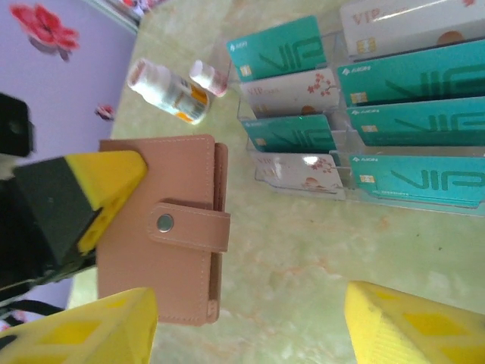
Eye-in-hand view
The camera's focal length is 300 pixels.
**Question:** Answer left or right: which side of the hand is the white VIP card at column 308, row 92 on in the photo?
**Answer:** right

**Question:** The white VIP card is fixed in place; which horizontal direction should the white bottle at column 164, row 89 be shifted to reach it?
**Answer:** right

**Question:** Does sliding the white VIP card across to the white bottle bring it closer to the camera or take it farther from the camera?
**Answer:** farther

